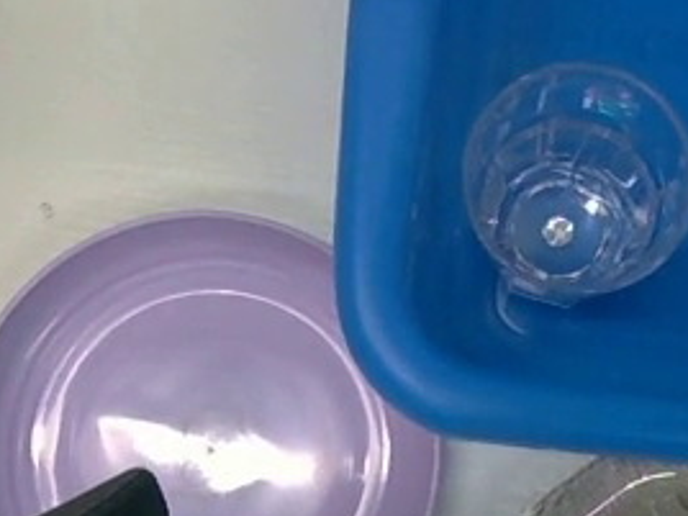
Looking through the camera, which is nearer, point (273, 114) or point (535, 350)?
point (535, 350)

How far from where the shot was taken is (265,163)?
0.462 meters

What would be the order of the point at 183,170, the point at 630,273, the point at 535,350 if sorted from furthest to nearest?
the point at 183,170, the point at 535,350, the point at 630,273

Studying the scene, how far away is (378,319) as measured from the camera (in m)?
0.296

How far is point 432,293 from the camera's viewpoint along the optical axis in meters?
0.315

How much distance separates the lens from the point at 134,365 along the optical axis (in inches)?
17.47

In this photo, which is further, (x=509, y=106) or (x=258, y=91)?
(x=258, y=91)

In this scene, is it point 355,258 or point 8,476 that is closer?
point 355,258

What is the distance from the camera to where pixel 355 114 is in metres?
0.311

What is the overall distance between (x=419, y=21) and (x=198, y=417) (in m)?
0.206

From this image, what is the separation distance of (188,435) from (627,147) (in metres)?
0.219

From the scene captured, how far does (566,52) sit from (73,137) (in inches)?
8.76

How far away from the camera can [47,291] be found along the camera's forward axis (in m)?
0.442

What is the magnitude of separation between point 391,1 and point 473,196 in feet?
0.254

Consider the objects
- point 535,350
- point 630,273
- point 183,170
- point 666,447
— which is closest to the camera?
point 666,447

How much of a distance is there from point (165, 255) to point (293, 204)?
0.197ft

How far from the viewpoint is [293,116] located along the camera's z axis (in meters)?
0.465

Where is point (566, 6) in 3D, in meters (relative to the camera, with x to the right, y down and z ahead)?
(0.100, -0.112, 0.459)

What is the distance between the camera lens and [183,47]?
0.477 metres

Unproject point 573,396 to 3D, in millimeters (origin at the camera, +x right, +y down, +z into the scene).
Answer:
(67, 40, 288)

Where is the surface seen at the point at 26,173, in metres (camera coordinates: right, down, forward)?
(-0.139, -0.036, 0.472)

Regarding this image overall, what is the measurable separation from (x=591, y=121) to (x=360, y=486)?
0.179 m

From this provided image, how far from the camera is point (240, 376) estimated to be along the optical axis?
442mm
